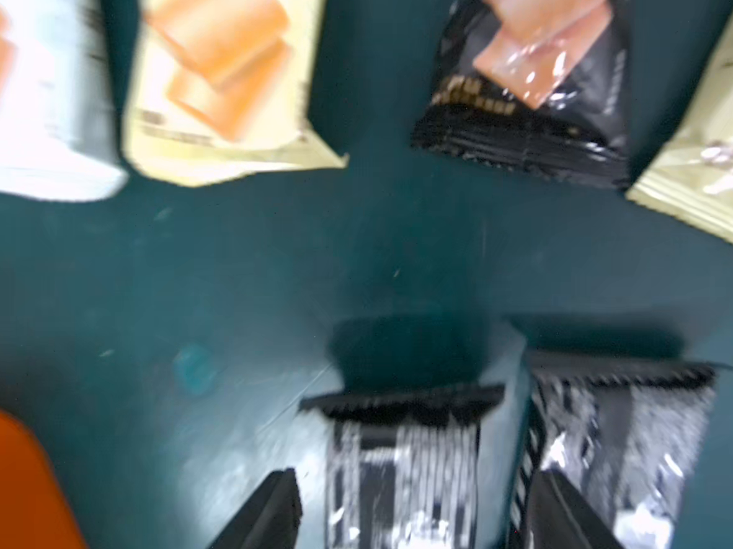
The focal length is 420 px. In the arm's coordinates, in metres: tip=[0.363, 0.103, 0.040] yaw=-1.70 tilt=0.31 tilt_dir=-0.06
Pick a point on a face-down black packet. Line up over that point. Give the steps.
Face-down black packet: pixel (403, 492)
Spot straight below the gripper: (400, 466)
Error right in the picture ≈ 0.001 m
Error up in the picture ≈ -0.008 m
Picture right, in the arm's axes = (cos(yaw), sin(yaw)) = (cos(-1.70), sin(-1.70)) = (-0.129, -0.992)
Picture up, in the arm's axes = (-sin(yaw), cos(yaw)) = (0.992, -0.129)
Move = error right · picture right + error up · picture up = 0.001 · (-0.129, -0.992) + (-0.008) · (0.992, -0.129) = (-0.008, 0.000) m
Target = tip + move = (0.363, 0.103) + (-0.008, 0.000) = (0.355, 0.103) m
Distance to move = √((-0.008)² + 0.000²) = 0.008 m
Already lined up (within 0.02 m)? 0.008 < 0.02, so yes
